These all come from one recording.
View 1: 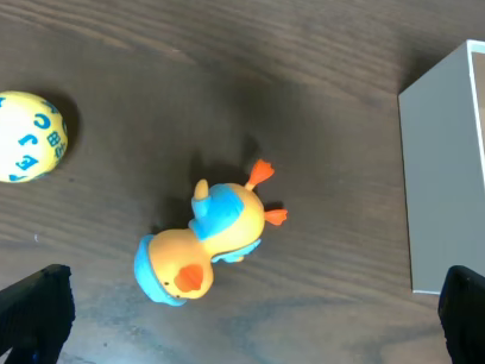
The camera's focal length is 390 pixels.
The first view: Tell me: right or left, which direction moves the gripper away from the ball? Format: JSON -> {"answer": "right"}
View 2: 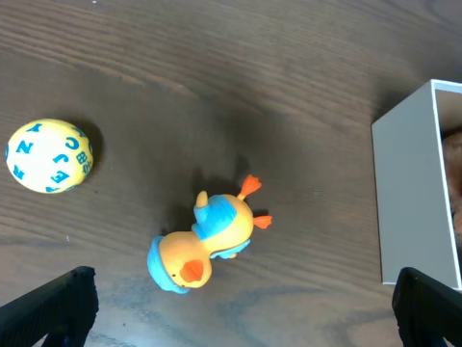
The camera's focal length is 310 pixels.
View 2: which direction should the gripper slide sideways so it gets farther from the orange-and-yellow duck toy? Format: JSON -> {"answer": "right"}
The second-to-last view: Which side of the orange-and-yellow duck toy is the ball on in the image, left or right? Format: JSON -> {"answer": "left"}
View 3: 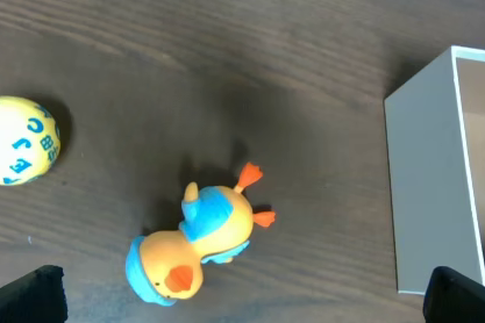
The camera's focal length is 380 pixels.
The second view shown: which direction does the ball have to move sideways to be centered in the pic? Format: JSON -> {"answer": "right"}
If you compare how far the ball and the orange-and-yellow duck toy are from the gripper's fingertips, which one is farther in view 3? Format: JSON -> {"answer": "ball"}
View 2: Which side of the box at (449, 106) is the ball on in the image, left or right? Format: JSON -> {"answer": "left"}
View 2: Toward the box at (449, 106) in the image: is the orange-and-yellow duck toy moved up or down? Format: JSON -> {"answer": "up"}
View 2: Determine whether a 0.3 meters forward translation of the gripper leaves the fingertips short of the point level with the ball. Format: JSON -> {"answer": false}
